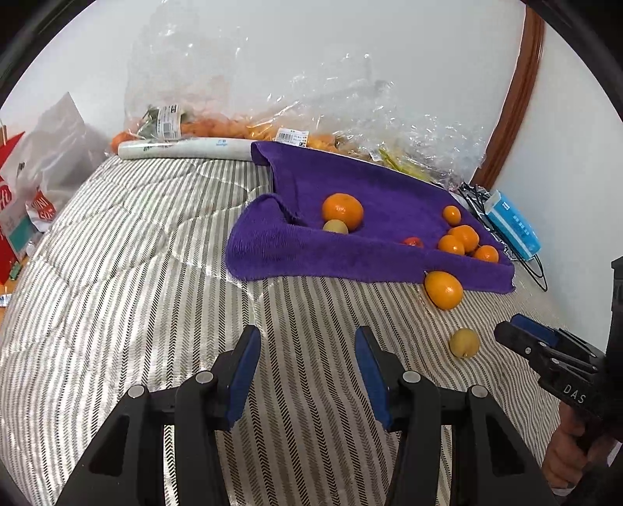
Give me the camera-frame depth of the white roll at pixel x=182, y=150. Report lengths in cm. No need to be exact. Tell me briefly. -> Roughly 28 cm.
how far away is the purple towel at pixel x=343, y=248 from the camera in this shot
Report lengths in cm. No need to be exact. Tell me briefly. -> That's 18 cm.
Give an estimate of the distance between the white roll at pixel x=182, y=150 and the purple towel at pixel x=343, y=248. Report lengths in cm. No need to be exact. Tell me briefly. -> Close to 28 cm.
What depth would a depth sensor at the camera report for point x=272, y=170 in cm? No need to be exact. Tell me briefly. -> About 24 cm.
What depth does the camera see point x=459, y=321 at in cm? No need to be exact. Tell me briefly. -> Somewhere near 20 cm.
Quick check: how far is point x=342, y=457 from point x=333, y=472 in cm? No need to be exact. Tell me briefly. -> About 1 cm, straight-line.
